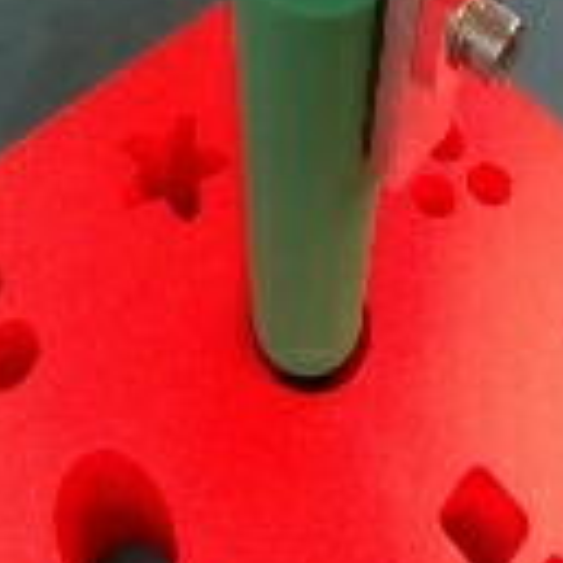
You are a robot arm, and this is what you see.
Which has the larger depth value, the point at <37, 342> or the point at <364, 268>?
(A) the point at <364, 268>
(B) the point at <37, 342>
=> B
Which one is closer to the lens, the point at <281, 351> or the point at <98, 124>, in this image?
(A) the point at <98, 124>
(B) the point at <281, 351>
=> B
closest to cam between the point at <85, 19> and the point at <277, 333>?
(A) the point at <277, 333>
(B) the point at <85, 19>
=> A
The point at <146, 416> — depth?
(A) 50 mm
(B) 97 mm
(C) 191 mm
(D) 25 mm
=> C
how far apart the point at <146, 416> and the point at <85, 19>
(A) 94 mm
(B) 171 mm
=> B
